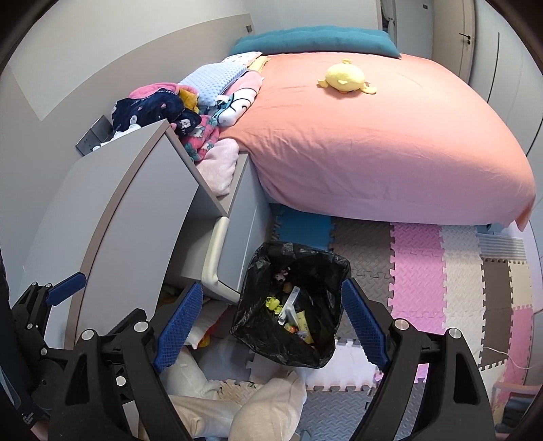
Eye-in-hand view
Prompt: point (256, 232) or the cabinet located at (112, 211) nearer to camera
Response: The cabinet located at (112, 211).

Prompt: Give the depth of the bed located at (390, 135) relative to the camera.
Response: 57.0 centimeters.

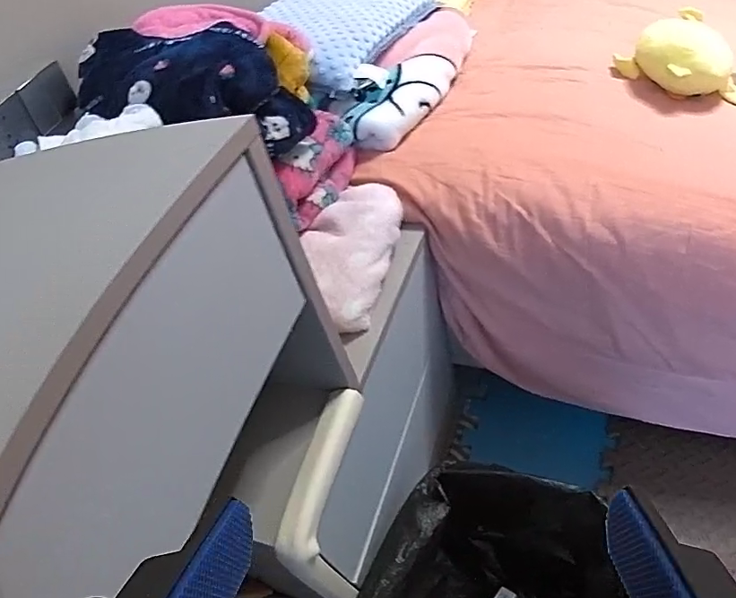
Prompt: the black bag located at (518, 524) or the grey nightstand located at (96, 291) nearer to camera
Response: The grey nightstand.

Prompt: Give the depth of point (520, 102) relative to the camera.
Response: 84.2 centimeters.

